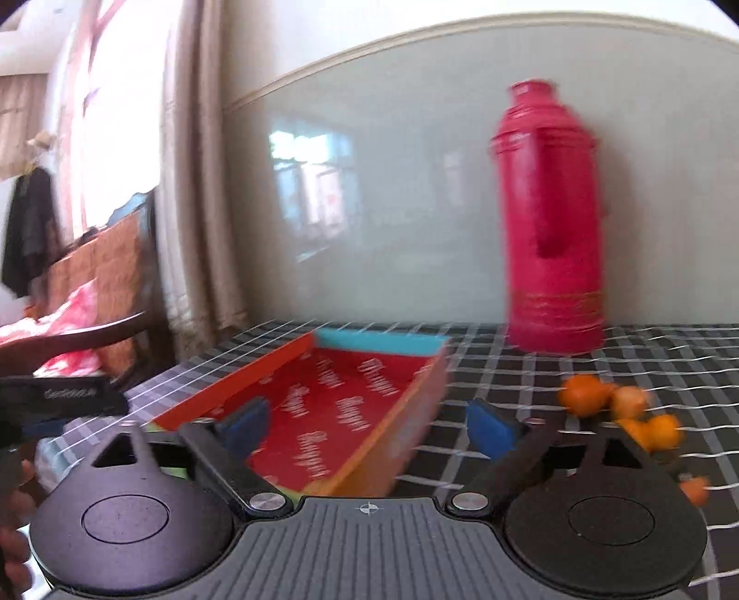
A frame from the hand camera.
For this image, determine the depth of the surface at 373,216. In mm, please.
591mm

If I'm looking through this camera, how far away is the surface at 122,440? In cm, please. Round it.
7cm

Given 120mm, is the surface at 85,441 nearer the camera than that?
No

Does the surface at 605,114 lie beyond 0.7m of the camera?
No

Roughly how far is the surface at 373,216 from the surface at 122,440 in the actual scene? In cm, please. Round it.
57cm

